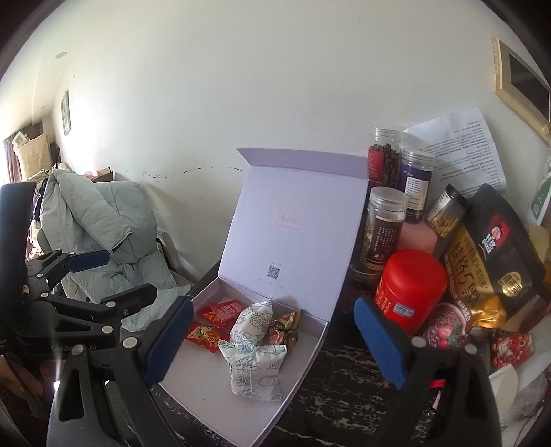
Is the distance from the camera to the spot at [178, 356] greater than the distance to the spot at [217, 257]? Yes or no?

No

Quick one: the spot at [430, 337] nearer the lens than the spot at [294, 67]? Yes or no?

Yes

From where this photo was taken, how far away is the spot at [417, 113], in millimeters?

About 269mm from the camera.

